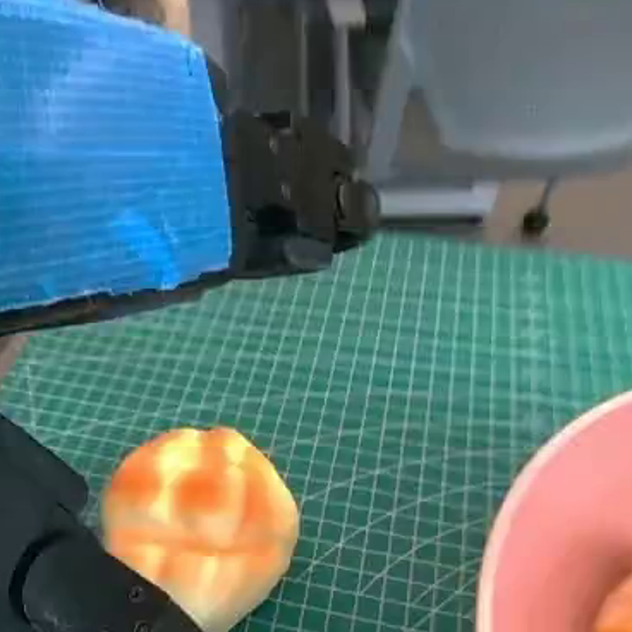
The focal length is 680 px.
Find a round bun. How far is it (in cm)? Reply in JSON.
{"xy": [201, 507], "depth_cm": 22.7}
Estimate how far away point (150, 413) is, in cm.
32.9
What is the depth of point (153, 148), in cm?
7.6
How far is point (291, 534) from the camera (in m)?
0.240
